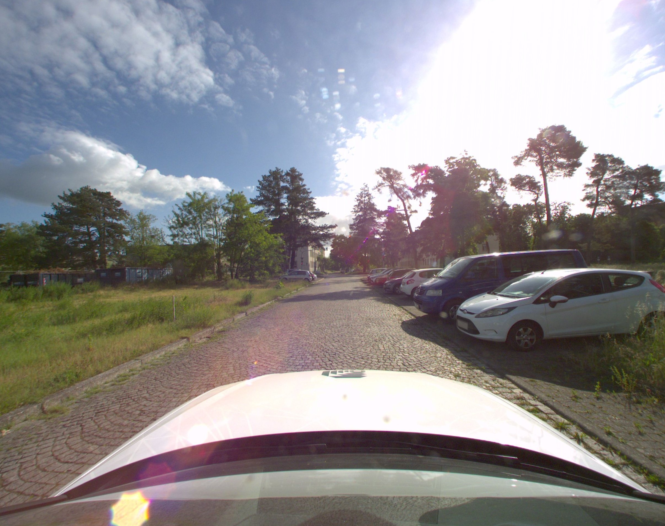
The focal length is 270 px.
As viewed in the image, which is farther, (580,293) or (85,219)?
(85,219)

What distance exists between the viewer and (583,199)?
51562 mm

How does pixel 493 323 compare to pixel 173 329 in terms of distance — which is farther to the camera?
pixel 173 329

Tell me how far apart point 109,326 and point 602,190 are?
71240 millimetres

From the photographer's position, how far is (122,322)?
271 inches

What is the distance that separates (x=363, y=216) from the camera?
2886 inches

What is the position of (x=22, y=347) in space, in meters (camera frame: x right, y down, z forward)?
(-5.97, 1.61, 5.29)

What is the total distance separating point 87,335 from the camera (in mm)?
6032

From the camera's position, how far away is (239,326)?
7.98m

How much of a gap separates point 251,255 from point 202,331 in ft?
69.0

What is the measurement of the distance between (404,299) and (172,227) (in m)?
25.4

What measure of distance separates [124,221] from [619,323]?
7844 centimetres

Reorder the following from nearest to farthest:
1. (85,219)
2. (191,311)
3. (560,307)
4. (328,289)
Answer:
(560,307), (191,311), (328,289), (85,219)

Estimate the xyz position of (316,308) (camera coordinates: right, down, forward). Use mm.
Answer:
(-622, 1744, 10404)

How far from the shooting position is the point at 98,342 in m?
5.67

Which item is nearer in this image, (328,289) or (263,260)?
(328,289)

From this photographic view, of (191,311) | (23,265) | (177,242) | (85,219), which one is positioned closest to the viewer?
(191,311)

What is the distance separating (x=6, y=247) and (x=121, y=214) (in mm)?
21994

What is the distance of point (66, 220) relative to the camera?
50.1m

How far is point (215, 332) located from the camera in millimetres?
7084

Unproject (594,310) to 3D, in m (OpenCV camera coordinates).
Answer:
(4.98, 0.89, 4.90)

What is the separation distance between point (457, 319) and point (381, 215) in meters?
67.0

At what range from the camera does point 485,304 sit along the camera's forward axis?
540 cm
